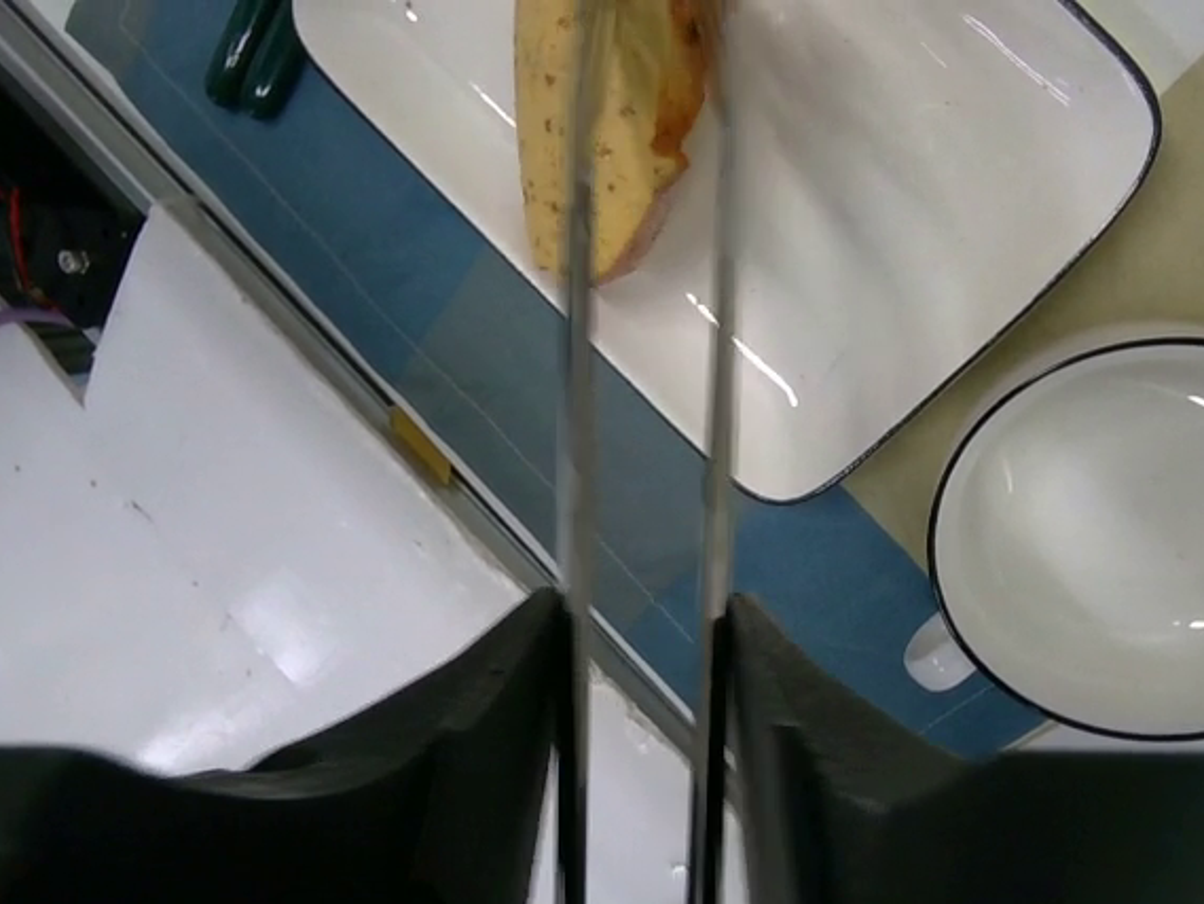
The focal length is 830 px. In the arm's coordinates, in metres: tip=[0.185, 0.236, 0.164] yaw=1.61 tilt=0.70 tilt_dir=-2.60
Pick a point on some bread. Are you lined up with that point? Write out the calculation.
Bread: pixel (654, 53)
Spot straight below the gripper: (813, 462)
Error right in the picture ≈ -0.037 m
Error up in the picture ≈ 0.113 m
Picture right, in the arm's axes = (cos(yaw), sin(yaw)) = (cos(1.61), sin(1.61)) = (-0.039, 0.999)
Picture up, in the arm's axes = (-sin(yaw), cos(yaw)) = (-0.999, -0.039)
Move = error right × picture right + error up × picture up = -0.037 × (-0.039, 0.999) + 0.113 × (-0.999, -0.039) = (-0.111, -0.041) m
New position = tip + move = (0.185, 0.236) + (-0.111, -0.041) = (0.074, 0.195) m
Distance to move = √((-0.111)² + (-0.041)²) = 0.118 m
Lined up (within 0.02 m)? 0.118 ≥ 0.02, so no
